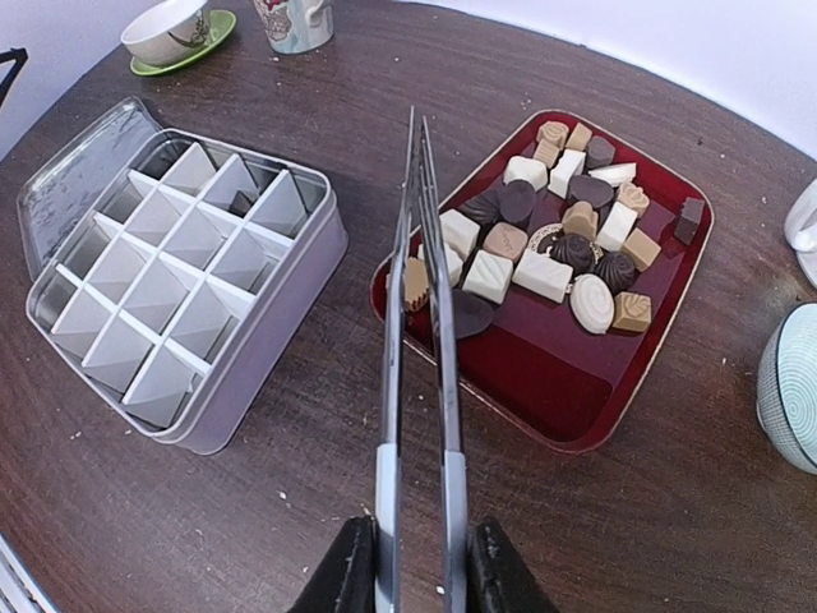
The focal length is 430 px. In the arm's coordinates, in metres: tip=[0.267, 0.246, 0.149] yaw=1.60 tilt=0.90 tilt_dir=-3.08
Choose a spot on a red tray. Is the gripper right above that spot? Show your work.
Red tray: pixel (563, 382)
Spot straight below the gripper: (432, 523)
Gap right in the image: about 0.080 m
Gap up in the image: about 0.078 m
Image right, in the arm's axes = (cos(yaw), sin(yaw)) = (cos(1.60), sin(1.60)) = (-0.029, 1.000)
Image up, in the arm's axes = (-sin(yaw), cos(yaw)) = (-1.000, -0.029)
Move = gap right * image right + gap up * image up = 0.080 * (-0.029, 1.000) + 0.078 * (-1.000, -0.029) = (-0.080, 0.078) m
Target = tip + move = (0.267, 0.246) + (-0.080, 0.078) = (0.187, 0.324) m
Distance to move = sqrt((-0.080)^2 + 0.078^2) = 0.112 m
Lined up (within 0.02 m)? 0.112 >= 0.02, so no
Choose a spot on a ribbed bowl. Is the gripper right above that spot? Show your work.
Ribbed bowl: pixel (787, 373)
Spot straight below the gripper: (432, 523)
Gap right in the image: about 0.253 m
Gap up in the image: about 0.063 m
Image right, in the arm's axes = (cos(yaw), sin(yaw)) = (cos(1.60), sin(1.60)) = (-0.029, 1.000)
Image up, in the arm's axes = (-sin(yaw), cos(yaw)) = (-1.000, -0.029)
Move = gap right * image right + gap up * image up = 0.253 * (-0.029, 1.000) + 0.063 * (-1.000, -0.029) = (-0.070, 0.251) m
Target = tip + move = (0.267, 0.246) + (-0.070, 0.251) = (0.197, 0.497) m
Distance to move = sqrt((-0.070)^2 + 0.251^2) = 0.261 m
Lined up (within 0.02 m)? 0.261 >= 0.02, so no
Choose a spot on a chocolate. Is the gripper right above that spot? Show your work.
Chocolate: pixel (617, 267)
Spot straight below the gripper: (432, 523)
Gap right in the image: about 0.124 m
Gap up in the image: about 0.145 m
Image right, in the arm's axes = (cos(yaw), sin(yaw)) = (cos(1.60), sin(1.60)) = (-0.029, 1.000)
Image up, in the arm's axes = (-sin(yaw), cos(yaw)) = (-1.000, -0.029)
Move = gap right * image right + gap up * image up = 0.124 * (-0.029, 1.000) + 0.145 * (-1.000, -0.029) = (-0.149, 0.120) m
Target = tip + move = (0.267, 0.246) + (-0.149, 0.120) = (0.118, 0.366) m
Distance to move = sqrt((-0.149)^2 + 0.120^2) = 0.191 m
Lined up (within 0.02 m)? 0.191 >= 0.02, so no
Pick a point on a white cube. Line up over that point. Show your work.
White cube: pixel (489, 275)
Spot straight below the gripper: (432, 523)
Gap right in the image: about 0.039 m
Gap up in the image: about 0.142 m
Image right, in the arm's axes = (cos(yaw), sin(yaw)) = (cos(1.60), sin(1.60)) = (-0.029, 1.000)
Image up, in the arm's axes = (-sin(yaw), cos(yaw)) = (-1.000, -0.029)
Move = gap right * image right + gap up * image up = 0.039 * (-0.029, 1.000) + 0.142 * (-1.000, -0.029) = (-0.143, 0.035) m
Target = tip + move = (0.267, 0.246) + (-0.143, 0.035) = (0.124, 0.281) m
Distance to move = sqrt((-0.143)^2 + 0.035^2) = 0.147 m
Already lined up (within 0.02 m)? 0.147 >= 0.02, so no
